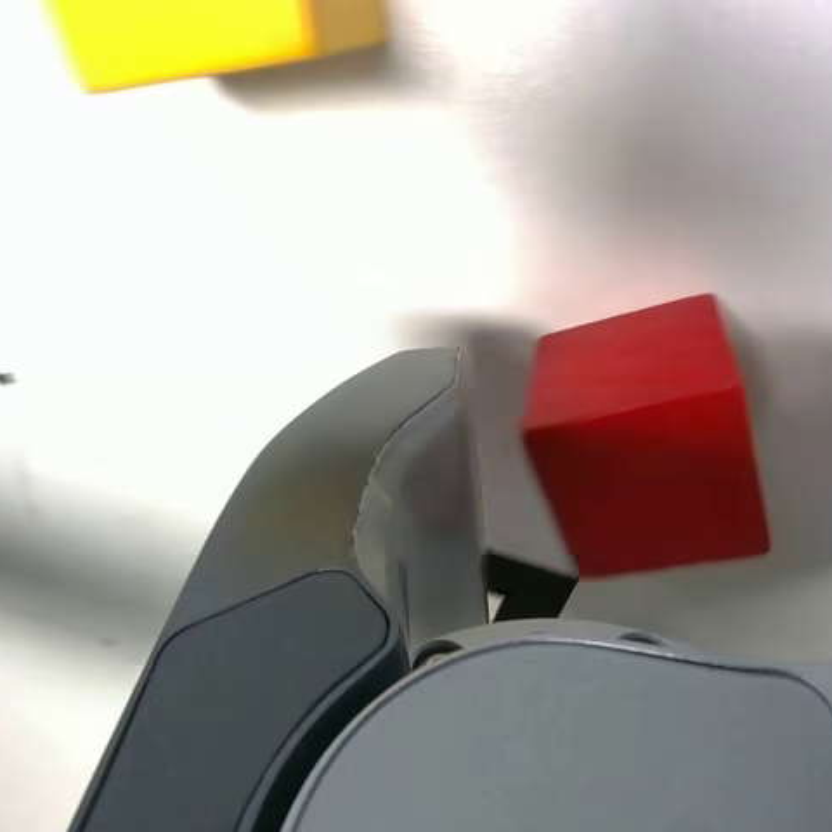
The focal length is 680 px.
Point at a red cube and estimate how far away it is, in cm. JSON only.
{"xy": [635, 423], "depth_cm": 11.8}
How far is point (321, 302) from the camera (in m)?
0.163
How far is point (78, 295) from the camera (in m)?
0.175
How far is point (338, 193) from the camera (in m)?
0.148
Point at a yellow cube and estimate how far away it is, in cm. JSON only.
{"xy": [123, 42], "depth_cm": 10.0}
